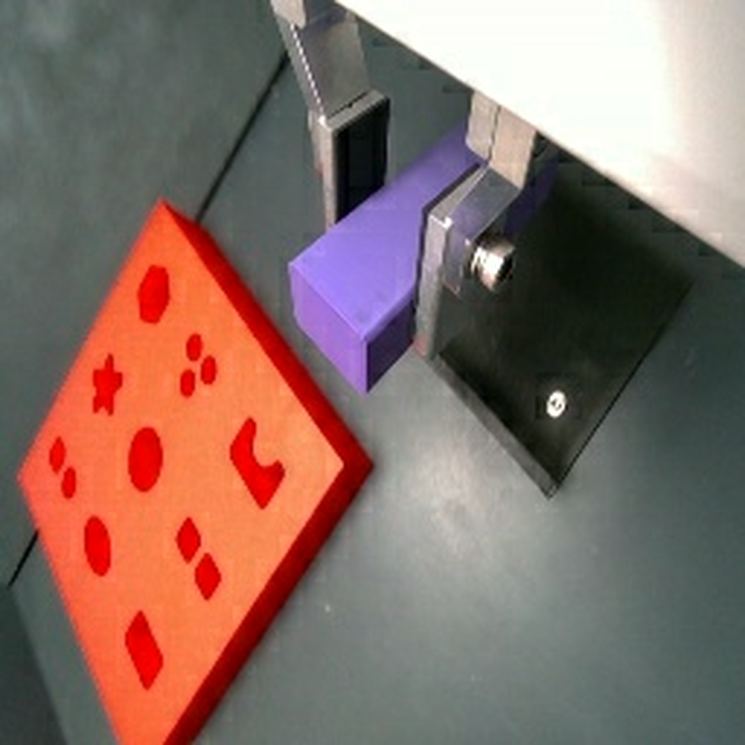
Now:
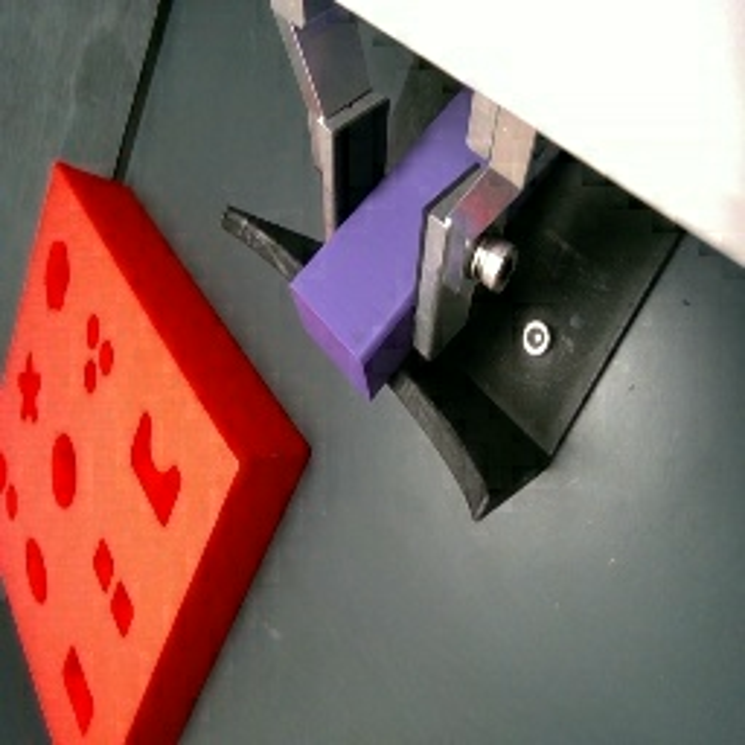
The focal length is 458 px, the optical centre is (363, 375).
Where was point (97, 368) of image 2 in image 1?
[197, 377]
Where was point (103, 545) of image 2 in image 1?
[189, 523]
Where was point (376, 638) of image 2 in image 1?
[421, 608]
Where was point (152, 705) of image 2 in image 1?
[224, 660]
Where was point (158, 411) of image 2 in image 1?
[264, 418]
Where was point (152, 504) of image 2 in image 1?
[251, 492]
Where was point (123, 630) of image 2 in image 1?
[207, 594]
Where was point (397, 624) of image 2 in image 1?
[439, 596]
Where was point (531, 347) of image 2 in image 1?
[552, 411]
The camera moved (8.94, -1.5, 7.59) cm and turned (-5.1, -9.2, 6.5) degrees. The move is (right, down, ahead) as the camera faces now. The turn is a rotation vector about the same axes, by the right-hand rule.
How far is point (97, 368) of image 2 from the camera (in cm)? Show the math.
In image 1: (197, 377)
Lens distortion: small
With the camera's turn undone = (197, 377) rotated by (5.1, 9.2, -6.5) degrees = (275, 351)
Shift in x = 275 − 97 = 178 px
Pixels from centre = 275 − 363 = -88 px
Depth = (focal length × move right − pixels from centre × move ahead) / shift = (458 × 8.94 − (-88) × 7.59) / 178 = (4094.52 − (-667.92)) / 178 = 4762.44 / 178 = 26.8 cm
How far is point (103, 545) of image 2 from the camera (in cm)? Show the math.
In image 1: (189, 523)
Lens distortion: small, but non-square pixels can throw off triangulation
Depth ≈ 26.7 cm
